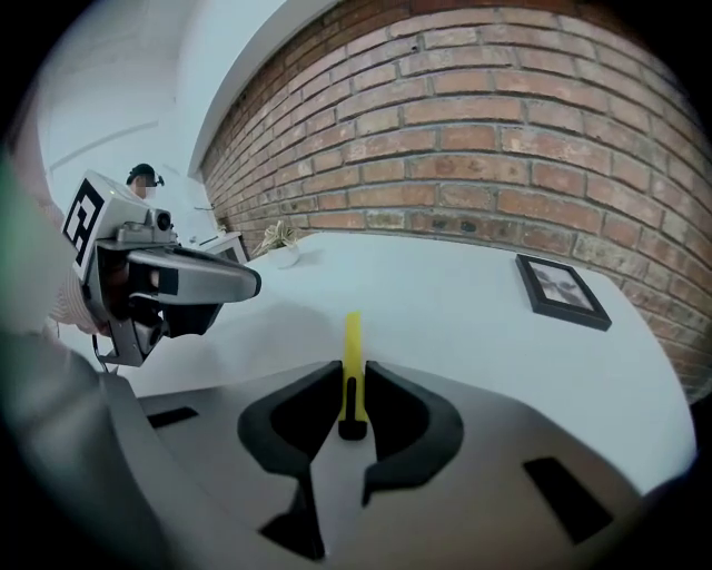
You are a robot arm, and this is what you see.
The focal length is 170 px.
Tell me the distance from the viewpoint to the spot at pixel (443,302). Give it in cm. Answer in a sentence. The camera is separated from the spot at pixel (443,302) by 17.9cm.
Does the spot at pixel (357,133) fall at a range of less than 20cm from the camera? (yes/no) No
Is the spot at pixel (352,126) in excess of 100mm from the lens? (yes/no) Yes
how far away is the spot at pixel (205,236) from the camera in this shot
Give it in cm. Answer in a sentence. The z-distance from the camera to the spot at pixel (205,236) is 92.9cm.
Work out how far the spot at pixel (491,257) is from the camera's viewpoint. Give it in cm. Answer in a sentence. The spot at pixel (491,257) is at a depth of 25.3cm.
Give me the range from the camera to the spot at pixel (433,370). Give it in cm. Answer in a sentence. The range from the camera to the spot at pixel (433,370) is 11.5cm.
